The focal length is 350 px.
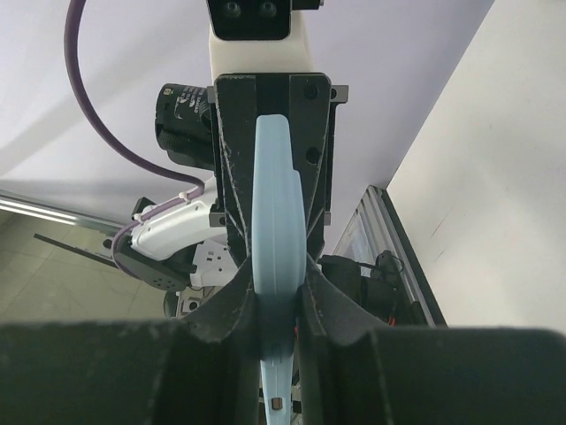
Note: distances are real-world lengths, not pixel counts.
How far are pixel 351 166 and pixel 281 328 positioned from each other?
2.346 ft

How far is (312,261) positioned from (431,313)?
0.43 metres

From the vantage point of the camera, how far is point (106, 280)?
2.86 m

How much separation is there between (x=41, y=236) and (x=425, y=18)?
0.88 metres

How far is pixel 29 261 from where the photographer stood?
2793mm

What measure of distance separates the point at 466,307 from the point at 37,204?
94.0 centimetres

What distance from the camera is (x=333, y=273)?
53.2cm

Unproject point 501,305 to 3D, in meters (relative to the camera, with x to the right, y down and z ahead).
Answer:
(0.241, 0.098, 0.378)

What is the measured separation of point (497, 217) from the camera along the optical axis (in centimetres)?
41.4

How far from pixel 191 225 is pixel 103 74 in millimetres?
451

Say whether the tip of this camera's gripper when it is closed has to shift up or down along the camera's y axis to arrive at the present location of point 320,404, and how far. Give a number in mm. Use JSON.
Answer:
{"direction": "down", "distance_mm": 16}

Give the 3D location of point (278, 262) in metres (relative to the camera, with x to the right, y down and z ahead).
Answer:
(-0.002, 0.013, 0.099)

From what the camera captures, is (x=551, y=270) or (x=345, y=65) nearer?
(x=551, y=270)

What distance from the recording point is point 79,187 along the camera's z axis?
0.81m

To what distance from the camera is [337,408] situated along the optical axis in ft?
0.18

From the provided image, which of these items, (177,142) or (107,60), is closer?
(177,142)

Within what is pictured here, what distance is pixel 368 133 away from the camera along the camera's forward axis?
74.0cm

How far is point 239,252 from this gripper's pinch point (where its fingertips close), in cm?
5.8

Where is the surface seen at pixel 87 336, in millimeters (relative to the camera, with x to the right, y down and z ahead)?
(-19, 12, 33)

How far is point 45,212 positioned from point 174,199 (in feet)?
2.04

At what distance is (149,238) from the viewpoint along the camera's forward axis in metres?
0.43

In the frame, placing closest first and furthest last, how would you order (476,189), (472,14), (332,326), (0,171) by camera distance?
(332,326)
(476,189)
(472,14)
(0,171)

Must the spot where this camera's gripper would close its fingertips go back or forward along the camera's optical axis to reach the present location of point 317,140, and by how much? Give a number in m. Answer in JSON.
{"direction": "forward", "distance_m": 0.028}

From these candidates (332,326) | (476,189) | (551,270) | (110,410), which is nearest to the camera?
(110,410)

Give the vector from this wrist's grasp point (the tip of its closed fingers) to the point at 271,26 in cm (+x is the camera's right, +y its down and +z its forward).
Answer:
(-0.5, -11.6, 2.8)

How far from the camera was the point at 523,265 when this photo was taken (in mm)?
365

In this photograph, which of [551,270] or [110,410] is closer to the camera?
[110,410]
